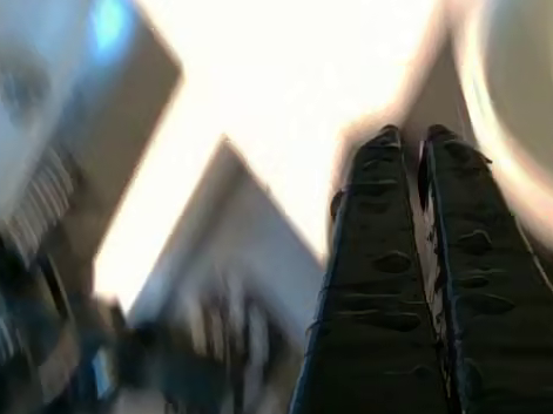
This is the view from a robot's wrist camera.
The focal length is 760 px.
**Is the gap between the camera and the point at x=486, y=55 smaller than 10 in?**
no

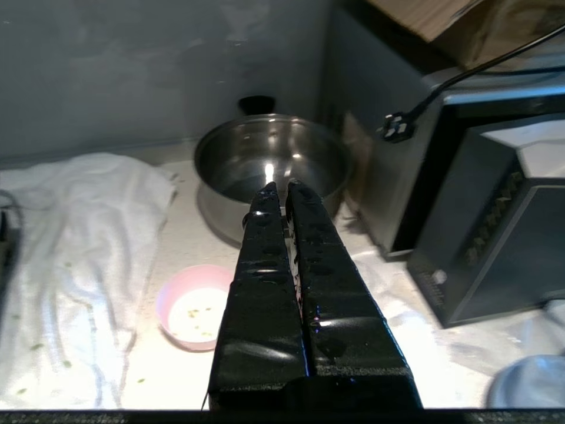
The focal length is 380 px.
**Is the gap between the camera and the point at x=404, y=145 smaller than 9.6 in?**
no

